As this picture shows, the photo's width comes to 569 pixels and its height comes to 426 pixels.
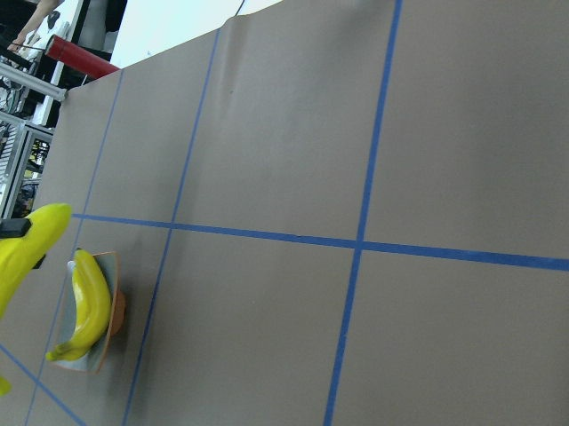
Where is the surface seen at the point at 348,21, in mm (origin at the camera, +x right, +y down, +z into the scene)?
(90, -269, 581)

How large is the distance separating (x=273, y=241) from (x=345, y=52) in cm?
28.3

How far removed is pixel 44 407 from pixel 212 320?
1.924ft

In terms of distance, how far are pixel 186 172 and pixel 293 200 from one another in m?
0.281

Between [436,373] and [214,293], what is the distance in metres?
0.350

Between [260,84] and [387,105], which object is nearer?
[387,105]

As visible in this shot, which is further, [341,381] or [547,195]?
[341,381]

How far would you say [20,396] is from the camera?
101.4 cm

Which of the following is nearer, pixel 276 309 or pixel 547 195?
pixel 547 195

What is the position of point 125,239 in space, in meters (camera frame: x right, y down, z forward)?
(-0.330, 0.058, 0.852)

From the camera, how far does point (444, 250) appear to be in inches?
16.44

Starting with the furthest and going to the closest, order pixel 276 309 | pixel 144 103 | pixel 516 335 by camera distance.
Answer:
1. pixel 144 103
2. pixel 276 309
3. pixel 516 335

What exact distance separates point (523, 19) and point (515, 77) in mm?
64

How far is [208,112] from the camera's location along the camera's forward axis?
76.1 cm

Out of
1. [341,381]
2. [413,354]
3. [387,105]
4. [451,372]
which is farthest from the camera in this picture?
[387,105]

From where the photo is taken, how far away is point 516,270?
37.1cm

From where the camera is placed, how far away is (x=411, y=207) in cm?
45.2

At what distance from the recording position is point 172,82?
2.882 feet

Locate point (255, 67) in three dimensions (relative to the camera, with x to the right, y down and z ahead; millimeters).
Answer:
(-50, -245, 699)

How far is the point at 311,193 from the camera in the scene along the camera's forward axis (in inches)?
21.71

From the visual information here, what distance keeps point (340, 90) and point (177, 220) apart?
1.234 ft

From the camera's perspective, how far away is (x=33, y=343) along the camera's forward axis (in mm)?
1039

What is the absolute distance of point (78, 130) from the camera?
1.186m
